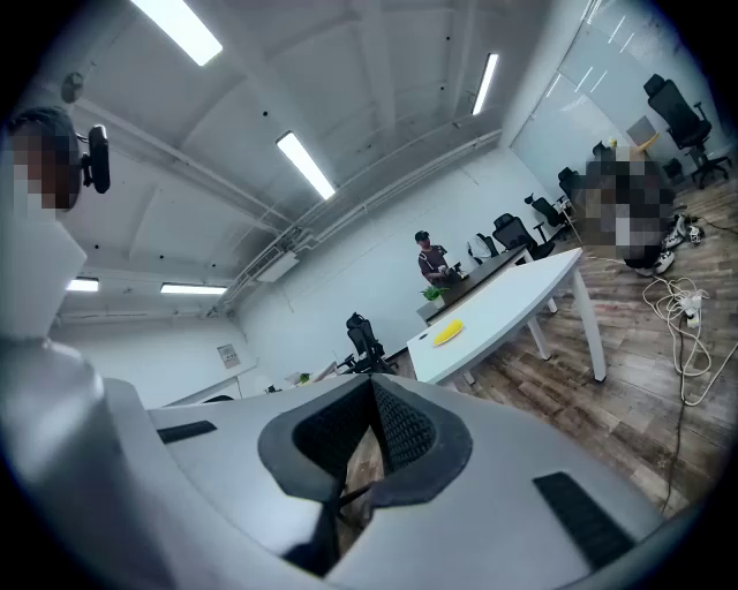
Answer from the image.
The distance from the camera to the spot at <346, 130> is two hundred forty-seven centimetres.
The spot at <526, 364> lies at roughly one hundred six centimetres from the camera.
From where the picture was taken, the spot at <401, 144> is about three hundred twenty-eight centimetres away.
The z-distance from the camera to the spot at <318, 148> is two hundred fifty centimetres.
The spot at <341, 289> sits three hundred seventy-seven centimetres from the camera.
